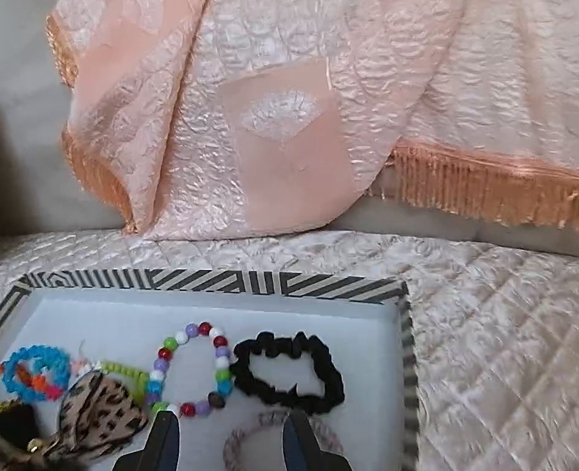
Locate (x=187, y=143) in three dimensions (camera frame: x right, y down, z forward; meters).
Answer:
(-0.091, -0.088, 0.335)

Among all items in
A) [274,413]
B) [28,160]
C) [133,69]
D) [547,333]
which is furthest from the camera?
[28,160]

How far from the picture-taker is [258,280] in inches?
9.86

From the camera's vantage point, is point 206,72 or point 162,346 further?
point 206,72

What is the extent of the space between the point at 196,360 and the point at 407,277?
0.173 metres

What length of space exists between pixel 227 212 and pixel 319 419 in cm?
21.2

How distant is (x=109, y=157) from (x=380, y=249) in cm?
27.2

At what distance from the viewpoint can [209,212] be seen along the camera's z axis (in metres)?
0.354

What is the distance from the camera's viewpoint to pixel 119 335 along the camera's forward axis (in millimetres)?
257

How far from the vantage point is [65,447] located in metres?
0.157

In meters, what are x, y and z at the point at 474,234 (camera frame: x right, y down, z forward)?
(0.166, -0.009, 0.312)

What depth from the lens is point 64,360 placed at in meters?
0.231

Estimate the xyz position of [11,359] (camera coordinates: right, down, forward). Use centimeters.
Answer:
(-22.0, 8.8, 22.8)

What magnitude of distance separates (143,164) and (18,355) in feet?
0.678

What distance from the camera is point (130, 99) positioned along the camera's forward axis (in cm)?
30.5

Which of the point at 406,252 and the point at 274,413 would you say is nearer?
the point at 274,413

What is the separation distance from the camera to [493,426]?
177 mm

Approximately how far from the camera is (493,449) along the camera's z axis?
0.544 ft

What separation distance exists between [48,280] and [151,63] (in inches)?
8.45

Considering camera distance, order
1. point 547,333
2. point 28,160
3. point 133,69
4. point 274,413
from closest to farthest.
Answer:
1. point 274,413
2. point 547,333
3. point 133,69
4. point 28,160

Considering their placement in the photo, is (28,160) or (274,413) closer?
(274,413)

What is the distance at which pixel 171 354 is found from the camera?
236 millimetres

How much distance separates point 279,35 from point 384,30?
0.082 m
